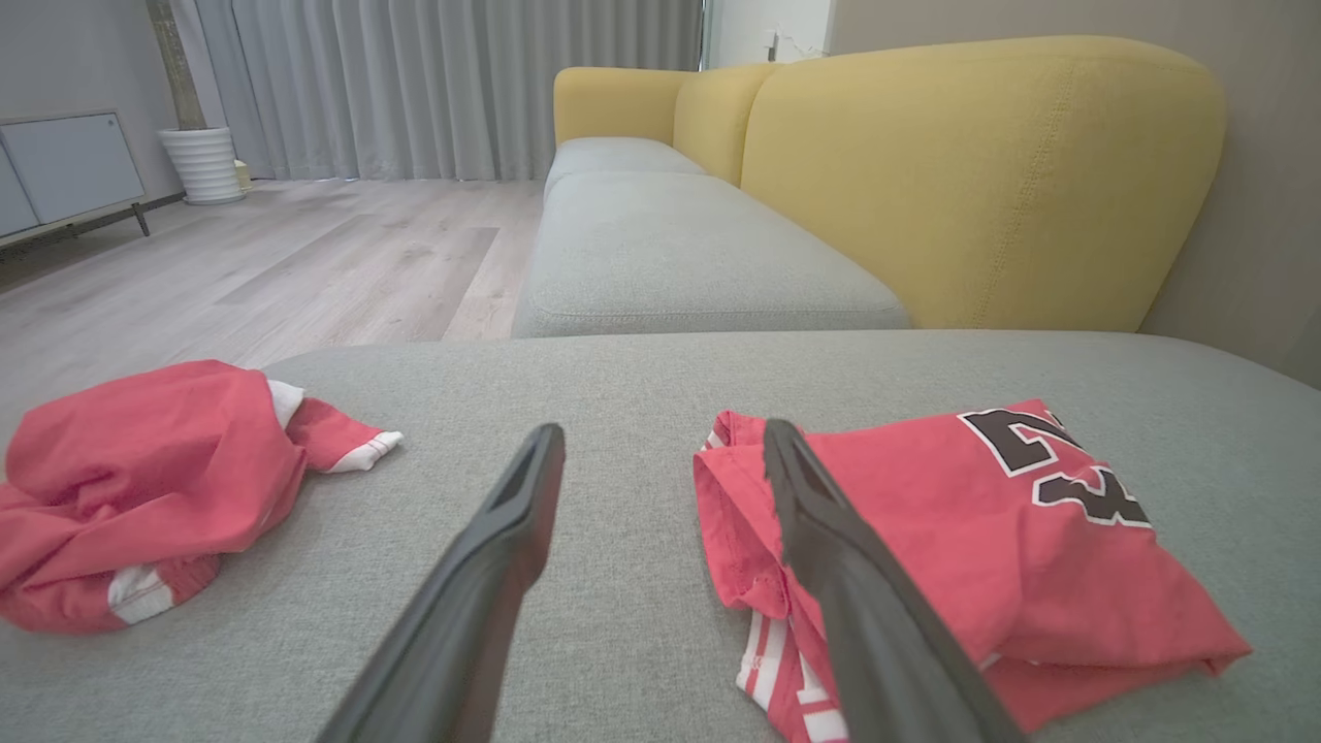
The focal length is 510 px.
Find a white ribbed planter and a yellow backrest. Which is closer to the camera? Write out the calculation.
White ribbed planter: at (199, 148), depth ≈ 249.2 cm
Yellow backrest: at (993, 166), depth ≈ 62.2 cm
Comparison: 62.2 < 249.2
Closer: yellow backrest
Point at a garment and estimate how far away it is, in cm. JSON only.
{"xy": [158, 462], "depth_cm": 22.7}
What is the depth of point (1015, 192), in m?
0.605
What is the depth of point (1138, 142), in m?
0.561
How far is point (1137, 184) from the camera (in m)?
0.584
